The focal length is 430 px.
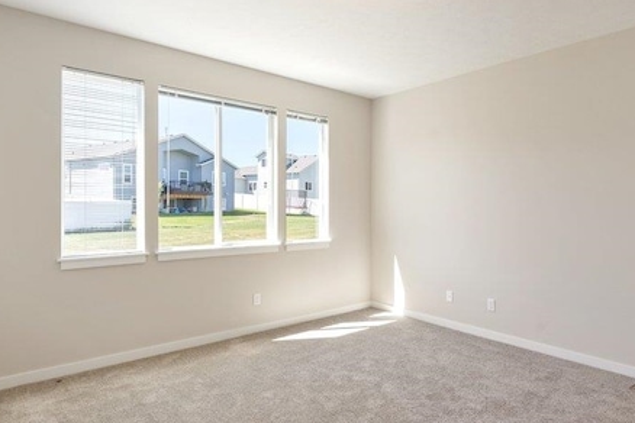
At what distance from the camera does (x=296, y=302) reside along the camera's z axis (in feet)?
16.1

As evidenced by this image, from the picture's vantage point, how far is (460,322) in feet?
14.6

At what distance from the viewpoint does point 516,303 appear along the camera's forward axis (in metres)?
3.91

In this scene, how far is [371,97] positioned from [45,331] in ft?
13.6

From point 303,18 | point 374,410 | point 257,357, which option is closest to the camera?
point 374,410

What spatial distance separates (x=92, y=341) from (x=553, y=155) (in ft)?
13.8

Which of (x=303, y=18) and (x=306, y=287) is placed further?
(x=306, y=287)

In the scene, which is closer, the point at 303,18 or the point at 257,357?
the point at 303,18

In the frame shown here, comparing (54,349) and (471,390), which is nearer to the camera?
(471,390)

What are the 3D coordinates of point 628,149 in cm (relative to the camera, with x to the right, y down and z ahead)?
(247, -49, 313)

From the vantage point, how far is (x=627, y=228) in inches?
124

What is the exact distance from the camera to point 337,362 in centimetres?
364

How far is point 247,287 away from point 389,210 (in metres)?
1.97

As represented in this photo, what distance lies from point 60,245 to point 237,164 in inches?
66.9

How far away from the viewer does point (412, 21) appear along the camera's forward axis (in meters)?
3.20

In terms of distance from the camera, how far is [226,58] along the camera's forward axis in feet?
14.0

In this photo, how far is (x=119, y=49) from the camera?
380 cm

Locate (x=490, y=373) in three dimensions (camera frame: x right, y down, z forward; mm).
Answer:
(1387, 1288, 3280)

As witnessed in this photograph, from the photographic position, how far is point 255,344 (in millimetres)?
4205

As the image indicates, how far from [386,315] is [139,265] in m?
2.77

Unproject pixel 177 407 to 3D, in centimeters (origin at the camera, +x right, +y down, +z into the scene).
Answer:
(-90, 129, 295)

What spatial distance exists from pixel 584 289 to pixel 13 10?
4.92 metres

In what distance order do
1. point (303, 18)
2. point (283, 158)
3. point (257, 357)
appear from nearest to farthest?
point (303, 18) < point (257, 357) < point (283, 158)
